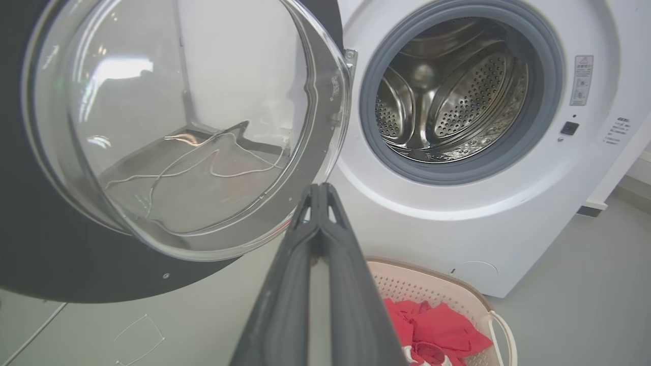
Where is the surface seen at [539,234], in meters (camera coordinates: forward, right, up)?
(0.522, 0.470, -0.126)

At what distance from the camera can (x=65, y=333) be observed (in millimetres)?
483

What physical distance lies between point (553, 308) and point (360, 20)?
895mm

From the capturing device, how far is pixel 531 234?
1.725 feet

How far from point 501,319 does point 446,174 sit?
0.289m

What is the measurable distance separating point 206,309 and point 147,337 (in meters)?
0.120

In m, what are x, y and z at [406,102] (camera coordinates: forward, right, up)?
(0.821, 0.277, 0.244)

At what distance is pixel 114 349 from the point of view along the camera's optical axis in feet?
1.556

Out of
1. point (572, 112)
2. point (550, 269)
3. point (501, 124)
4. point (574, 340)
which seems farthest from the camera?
point (550, 269)

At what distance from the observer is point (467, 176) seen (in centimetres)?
51.3

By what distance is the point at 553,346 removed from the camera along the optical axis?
22.37 inches

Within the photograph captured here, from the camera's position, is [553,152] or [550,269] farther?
[550,269]

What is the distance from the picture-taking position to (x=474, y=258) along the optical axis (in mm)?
593

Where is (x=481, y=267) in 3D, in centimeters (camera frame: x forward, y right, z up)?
(60.2, 39.2, -22.4)

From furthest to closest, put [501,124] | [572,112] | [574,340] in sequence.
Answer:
1. [574,340]
2. [501,124]
3. [572,112]

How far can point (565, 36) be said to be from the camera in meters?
0.364

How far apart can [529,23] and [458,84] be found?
1.328 feet

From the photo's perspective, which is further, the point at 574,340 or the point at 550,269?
the point at 550,269

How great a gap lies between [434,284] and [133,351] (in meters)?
0.641

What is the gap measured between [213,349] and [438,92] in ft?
2.980

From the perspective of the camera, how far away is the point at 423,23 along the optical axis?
403 mm

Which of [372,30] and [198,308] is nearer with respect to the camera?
[372,30]

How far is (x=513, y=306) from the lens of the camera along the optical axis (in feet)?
2.155
